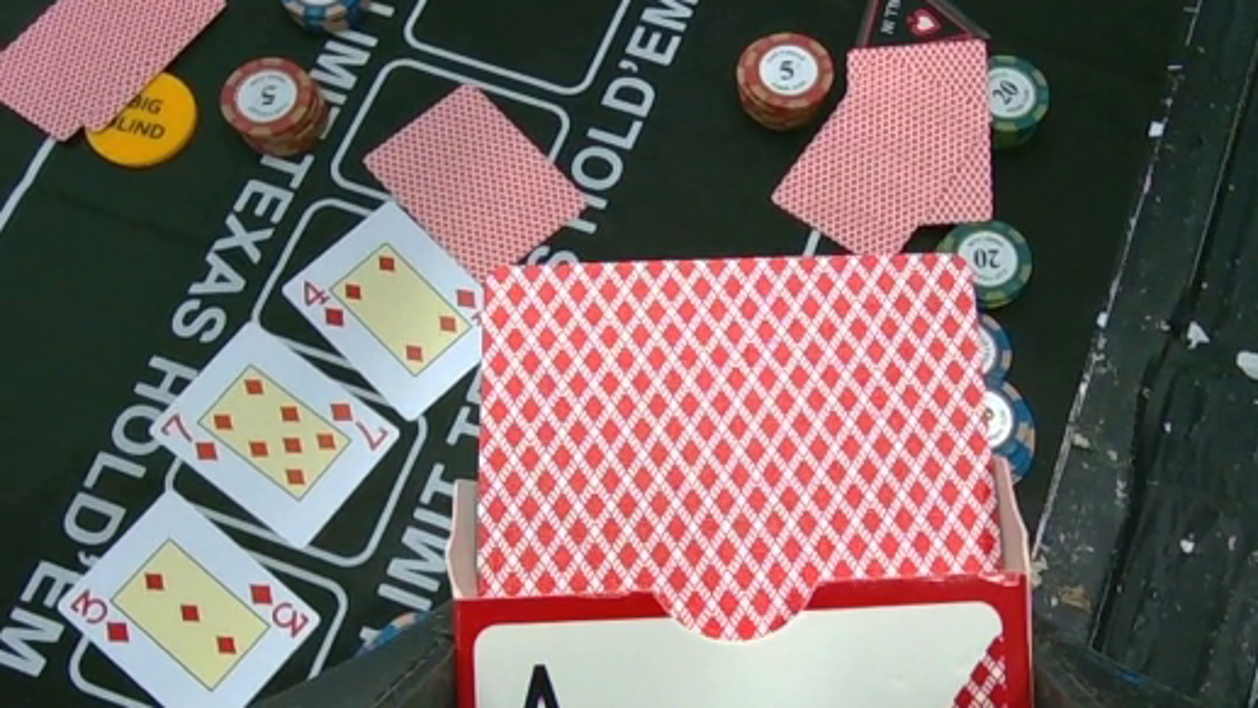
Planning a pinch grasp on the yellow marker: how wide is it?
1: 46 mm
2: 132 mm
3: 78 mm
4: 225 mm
1
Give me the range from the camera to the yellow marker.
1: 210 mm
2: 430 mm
2
